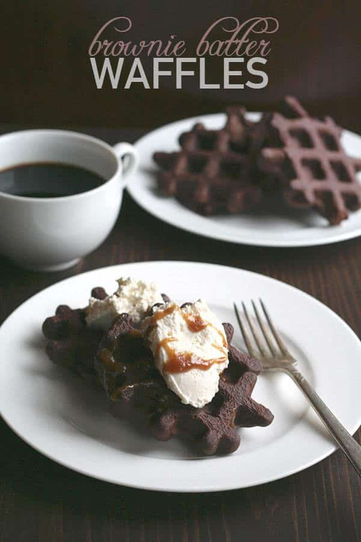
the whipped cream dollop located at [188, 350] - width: 2 in
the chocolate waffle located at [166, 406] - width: 4 in
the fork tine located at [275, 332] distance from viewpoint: 29 in
